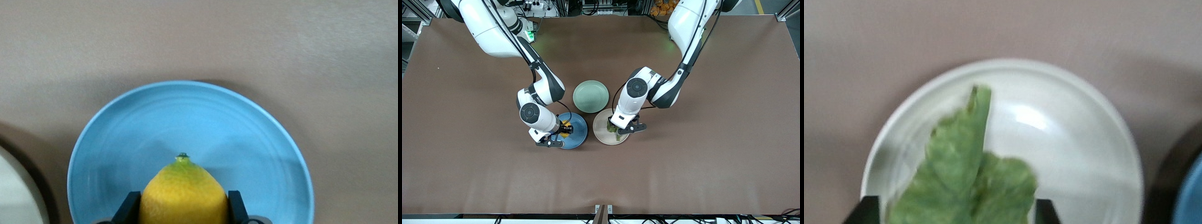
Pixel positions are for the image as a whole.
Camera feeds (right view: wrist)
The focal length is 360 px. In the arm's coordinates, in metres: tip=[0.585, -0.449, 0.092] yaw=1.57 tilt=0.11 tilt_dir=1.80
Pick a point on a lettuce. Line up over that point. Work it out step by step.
Lettuce: at (963, 208)
Where the gripper would land: (952, 171)
Gap right in the picture: about 0.007 m
Gap up in the picture: about -0.028 m
Picture right, in the arm's axes = (cos(yaw), sin(yaw)) = (cos(1.57), sin(1.57)) = (0.001, 1.000)
Picture up, in the arm's axes = (-sin(yaw), cos(yaw)) = (-1.000, 0.001)
Move = gap right * picture right + gap up * picture up = 0.007 * (0.001, 1.000) + (-0.028) * (-1.000, 0.001) = (0.028, 0.007) m
Target = tip + move = (0.585, -0.449) + (0.028, 0.007) = (0.613, -0.442) m
Distance to move = sqrt(0.028^2 + 0.007^2) = 0.029 m
Lined up to begin with (within 0.02 m)? 0.029 >= 0.02, so no
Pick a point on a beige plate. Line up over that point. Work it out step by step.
Beige plate: at (1087, 139)
Where the gripper would land: (952, 171)
Gap right in the picture: about 0.101 m
Gap up in the picture: about 0.016 m
Picture right, in the arm's axes = (cos(yaw), sin(yaw)) = (cos(1.57), sin(1.57)) = (0.001, 1.000)
Picture up, in the arm's axes = (-sin(yaw), cos(yaw)) = (-1.000, 0.001)
Move = gap right * picture right + gap up * picture up = 0.101 * (0.001, 1.000) + 0.016 * (-1.000, 0.001) = (-0.016, 0.101) m
Target = tip + move = (0.585, -0.449) + (-0.016, 0.101) = (0.569, -0.348) m
Distance to move = sqrt((-0.016)^2 + 0.101^2) = 0.102 m
Lined up to begin with (within 0.02 m)? 0.102 >= 0.02, so no
